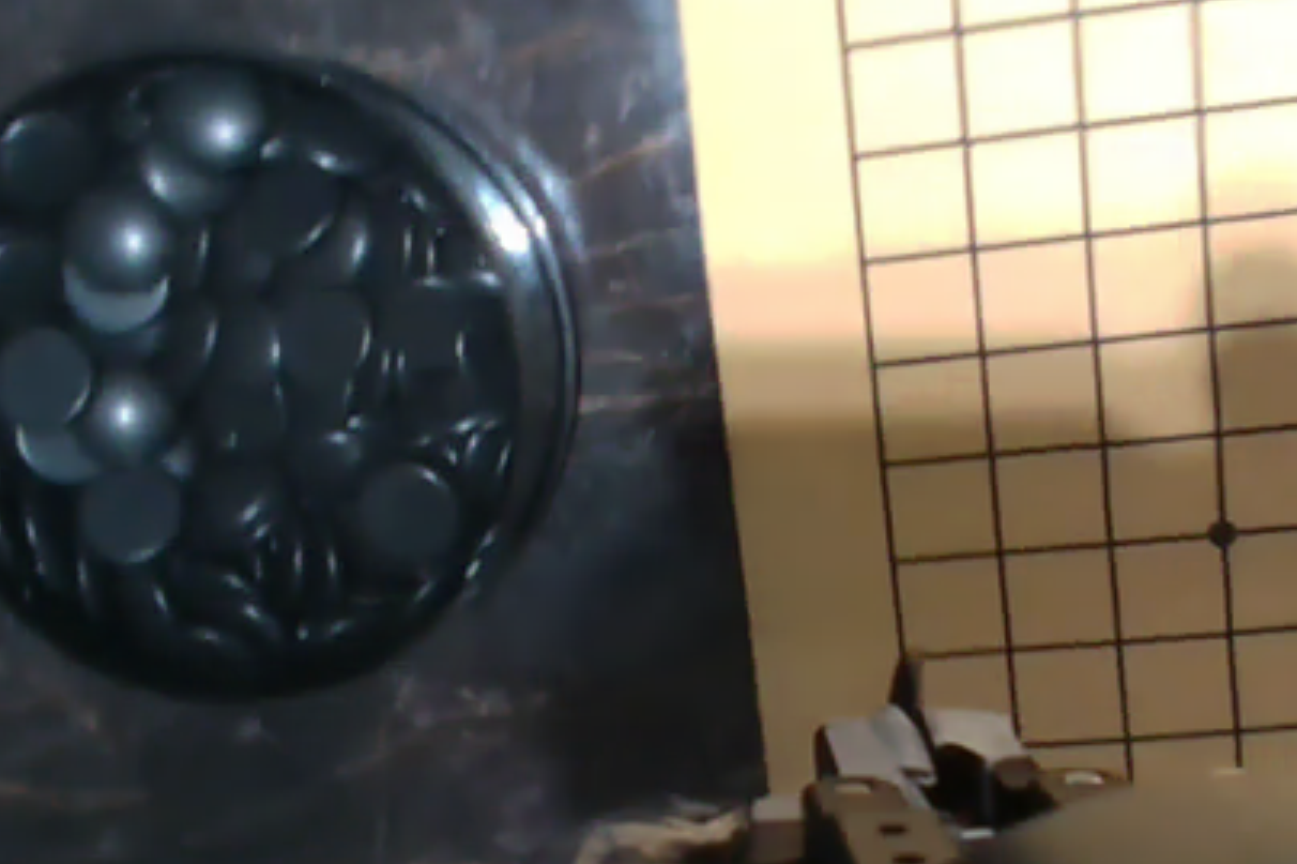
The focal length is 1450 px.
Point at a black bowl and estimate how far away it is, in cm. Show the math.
Position in the image: (239, 326)
Edges: (237, 56), (237, 695)
Span in pixels = 695 - 56 = 639 px
True span ≈ 12.7 cm
Distance from the camera = focal length * true span / span in pixels = 1450 * 12.7 / 639 = 28.8 cm
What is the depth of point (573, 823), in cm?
34.9
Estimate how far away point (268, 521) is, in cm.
29.9
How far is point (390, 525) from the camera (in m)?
0.296
